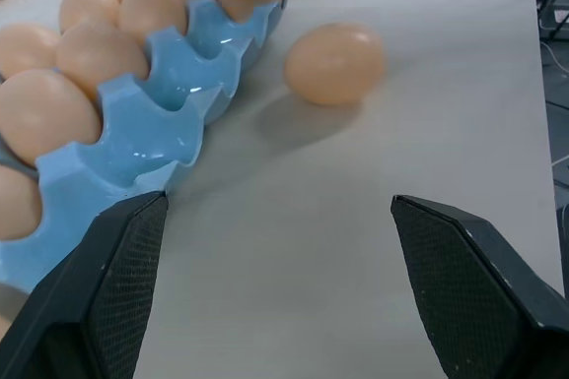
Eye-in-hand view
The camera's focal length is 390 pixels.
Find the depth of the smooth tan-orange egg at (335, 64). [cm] The depth is 17.9 centimeters.
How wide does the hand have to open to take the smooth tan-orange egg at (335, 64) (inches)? Approximately 1.9 inches.
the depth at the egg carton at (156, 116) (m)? It's roughly 0.179 meters from the lens.
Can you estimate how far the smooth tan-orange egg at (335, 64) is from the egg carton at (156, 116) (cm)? My estimate is 8.6 centimeters.
